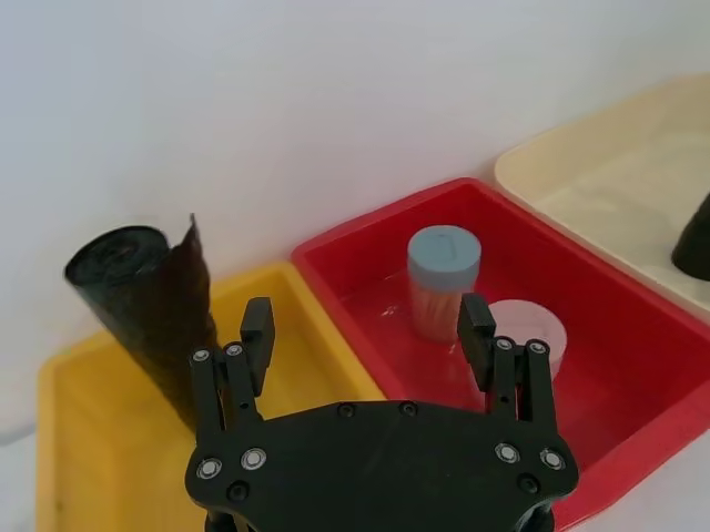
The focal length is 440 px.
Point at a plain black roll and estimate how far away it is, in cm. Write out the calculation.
Pixel: (146, 288)
Opposite edges: (125, 349), (209, 279)
Size in pixels = √((209 − 125)² + (349 − 279)²) = 109 px
True size ≈ 5.3 cm
Distance = focal length × true size / size in pixels = 440 × 5.3 / 109 = 21.4 cm
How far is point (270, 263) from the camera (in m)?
0.345
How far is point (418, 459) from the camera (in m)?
0.101
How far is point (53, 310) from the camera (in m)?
0.276
